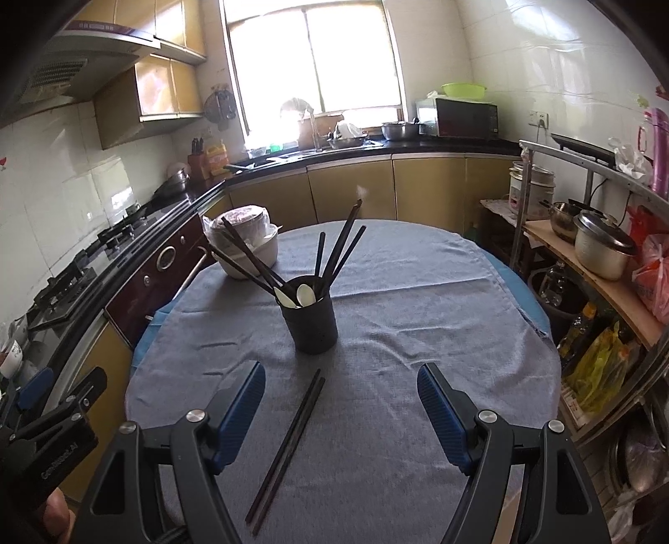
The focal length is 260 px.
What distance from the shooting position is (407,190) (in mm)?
1228

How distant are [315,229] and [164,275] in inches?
19.74

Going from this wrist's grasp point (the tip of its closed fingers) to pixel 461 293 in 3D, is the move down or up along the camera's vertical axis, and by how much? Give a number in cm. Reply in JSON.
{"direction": "up", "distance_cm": 3.8}

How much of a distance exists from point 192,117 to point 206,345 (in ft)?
5.284

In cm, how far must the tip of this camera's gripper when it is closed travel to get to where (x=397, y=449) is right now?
21.4

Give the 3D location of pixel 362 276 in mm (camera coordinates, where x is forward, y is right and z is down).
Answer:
(555, 51, -39)

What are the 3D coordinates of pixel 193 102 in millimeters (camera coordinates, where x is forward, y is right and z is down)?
(1126, -954, -1266)

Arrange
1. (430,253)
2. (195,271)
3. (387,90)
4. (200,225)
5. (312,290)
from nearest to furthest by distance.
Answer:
(312,290), (430,253), (195,271), (200,225), (387,90)

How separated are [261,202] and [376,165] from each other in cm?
61.1

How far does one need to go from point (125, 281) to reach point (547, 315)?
1.286m

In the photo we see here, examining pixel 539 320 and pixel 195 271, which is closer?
pixel 539 320

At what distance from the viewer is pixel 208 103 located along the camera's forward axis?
1.242 metres

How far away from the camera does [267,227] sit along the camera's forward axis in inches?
23.81

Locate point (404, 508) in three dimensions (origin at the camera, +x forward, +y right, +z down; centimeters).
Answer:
(20.3, 7.3, 23.4)

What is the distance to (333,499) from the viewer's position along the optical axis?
0.224 m

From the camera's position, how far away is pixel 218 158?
145.6cm

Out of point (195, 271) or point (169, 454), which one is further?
point (195, 271)

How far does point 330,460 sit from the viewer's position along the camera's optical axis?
0.266 meters

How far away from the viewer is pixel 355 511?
8.25 inches

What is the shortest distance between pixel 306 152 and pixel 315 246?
943 millimetres

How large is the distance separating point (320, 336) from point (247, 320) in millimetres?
191

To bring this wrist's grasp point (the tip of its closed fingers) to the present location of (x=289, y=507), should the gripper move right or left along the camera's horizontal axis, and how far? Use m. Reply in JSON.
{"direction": "left", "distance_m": 0.059}

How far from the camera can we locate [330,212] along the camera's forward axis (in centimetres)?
128.3

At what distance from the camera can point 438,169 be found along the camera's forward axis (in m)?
1.154

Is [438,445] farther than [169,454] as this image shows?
Yes

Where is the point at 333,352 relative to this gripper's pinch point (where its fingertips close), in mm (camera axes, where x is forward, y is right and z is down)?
(275, -10, 55)

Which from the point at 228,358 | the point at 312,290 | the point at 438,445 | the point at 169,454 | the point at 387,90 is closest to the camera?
the point at 169,454
